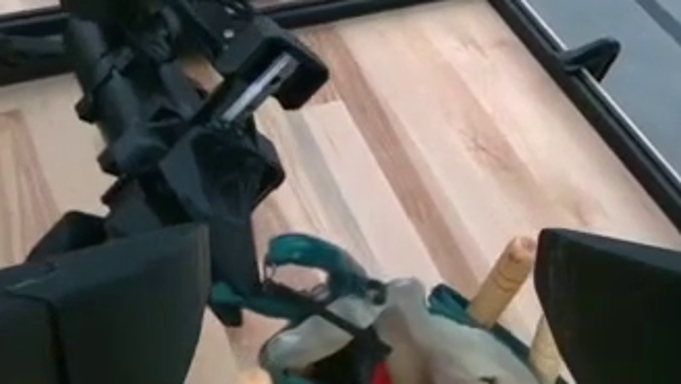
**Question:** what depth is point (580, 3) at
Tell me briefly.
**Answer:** About 2.311 metres from the camera.

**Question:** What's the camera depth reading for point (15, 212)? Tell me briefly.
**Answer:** Point (15, 212) sits about 0.519 metres away.

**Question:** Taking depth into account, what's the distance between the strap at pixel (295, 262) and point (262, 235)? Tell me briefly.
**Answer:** ~0.229 metres

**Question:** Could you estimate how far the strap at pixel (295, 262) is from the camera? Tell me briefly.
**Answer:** Maybe 0.317 metres.

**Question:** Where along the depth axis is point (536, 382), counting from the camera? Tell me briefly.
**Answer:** It's roughly 0.371 metres from the lens.

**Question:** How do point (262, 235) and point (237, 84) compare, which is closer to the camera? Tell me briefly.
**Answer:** Point (237, 84) is nearer.

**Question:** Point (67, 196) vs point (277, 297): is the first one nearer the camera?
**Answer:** No

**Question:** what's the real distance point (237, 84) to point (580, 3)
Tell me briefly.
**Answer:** Best guess: 2.248 metres.

